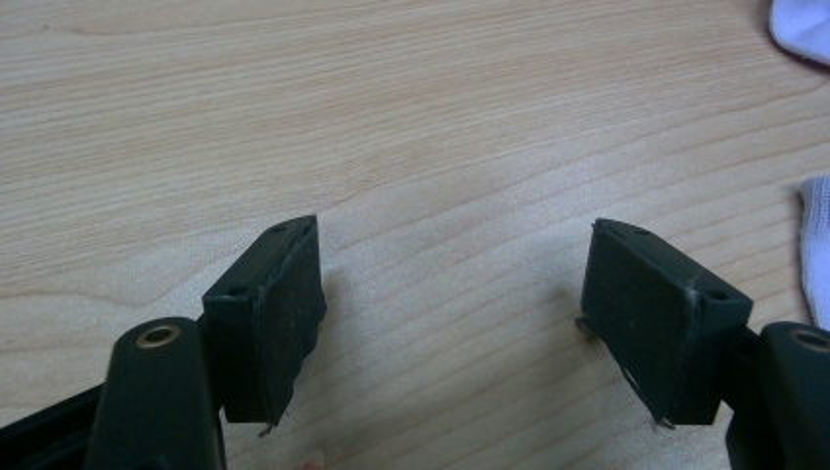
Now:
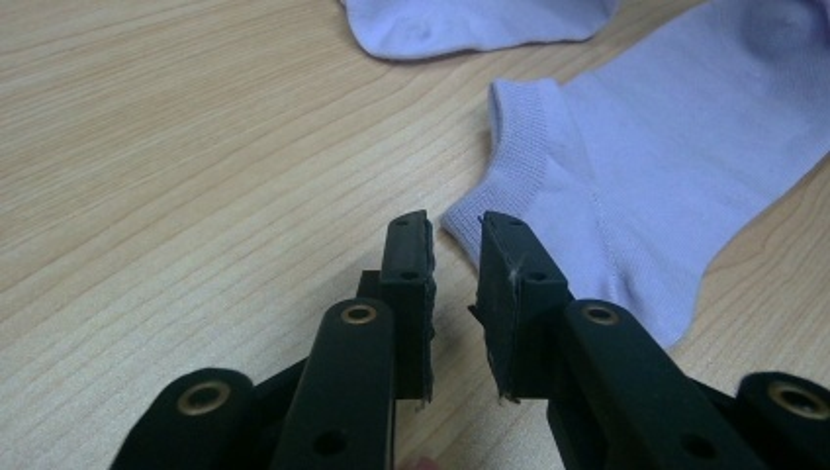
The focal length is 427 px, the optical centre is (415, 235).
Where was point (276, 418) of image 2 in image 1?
on the gripper
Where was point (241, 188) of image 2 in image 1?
[651, 181]
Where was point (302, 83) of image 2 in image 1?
[714, 75]
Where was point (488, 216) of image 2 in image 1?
on the gripper
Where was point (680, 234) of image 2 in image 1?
out of view
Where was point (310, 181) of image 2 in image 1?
[729, 194]
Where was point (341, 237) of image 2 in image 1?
[771, 274]
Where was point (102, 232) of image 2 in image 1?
[508, 185]
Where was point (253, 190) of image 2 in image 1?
[665, 187]
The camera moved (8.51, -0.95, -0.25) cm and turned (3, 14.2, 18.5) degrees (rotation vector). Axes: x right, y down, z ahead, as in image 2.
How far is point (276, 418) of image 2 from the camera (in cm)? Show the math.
Same point in image 1: it moves with the camera, so can't triangulate
Depth ≈ 6.5 cm
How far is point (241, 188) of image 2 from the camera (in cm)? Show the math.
Same point in image 1: (651, 181)
Lens distortion: small
Without the rotation = (651, 181) rotated by (-3, -14.2, -18.5) degrees = (505, 158)
Parallax in x = 505 - 241 = 264 px
Pixels from centre = 505 - 415 = 90 px
Depth = (focal length × move right - pixels from centre × move ahead) / parallax = (427 × 8.51 - 90 × (-0.25)) / 264 = (3633.77 - (-22.5)) / 264 = 3656.27 / 264 = 13.8 cm
